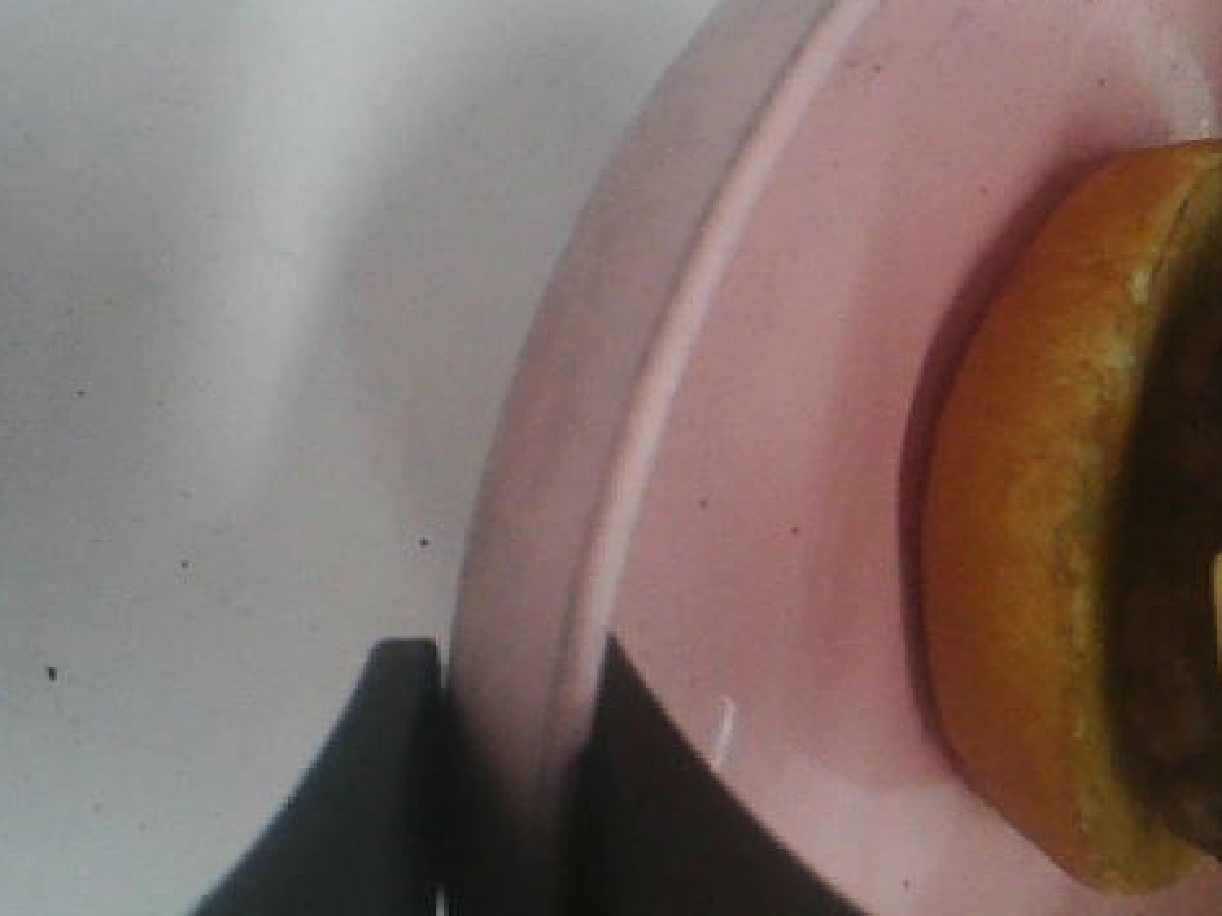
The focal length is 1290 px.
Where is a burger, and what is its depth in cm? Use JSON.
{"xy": [1106, 554], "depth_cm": 14.6}
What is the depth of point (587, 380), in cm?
9.7
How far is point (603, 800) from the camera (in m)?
0.088
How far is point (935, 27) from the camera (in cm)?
14.3
